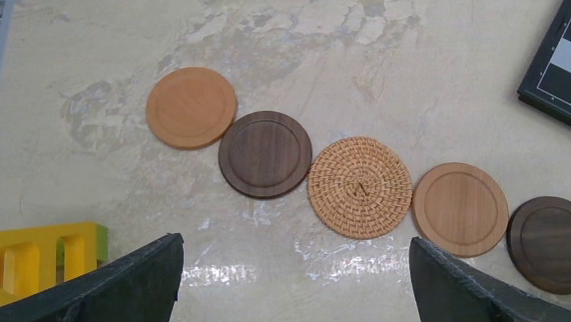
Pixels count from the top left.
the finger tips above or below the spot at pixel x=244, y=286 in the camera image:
above
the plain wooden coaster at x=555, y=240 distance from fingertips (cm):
31
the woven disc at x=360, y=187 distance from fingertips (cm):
22
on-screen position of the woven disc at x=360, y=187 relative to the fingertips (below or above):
above
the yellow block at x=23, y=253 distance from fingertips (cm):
21
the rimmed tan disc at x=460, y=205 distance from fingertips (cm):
26
